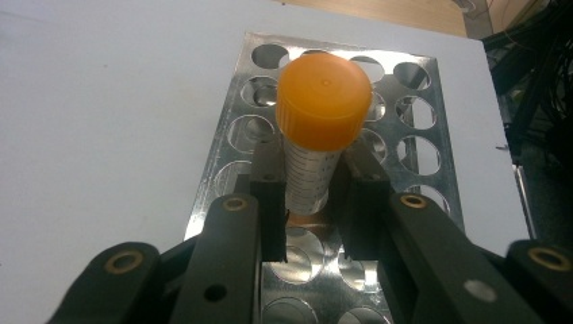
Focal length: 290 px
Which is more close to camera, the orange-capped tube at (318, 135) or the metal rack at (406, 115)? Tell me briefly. Going with the orange-capped tube.
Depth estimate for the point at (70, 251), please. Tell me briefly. Approximately 16.1 cm.
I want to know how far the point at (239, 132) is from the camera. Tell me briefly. Maybe 12.2 cm.
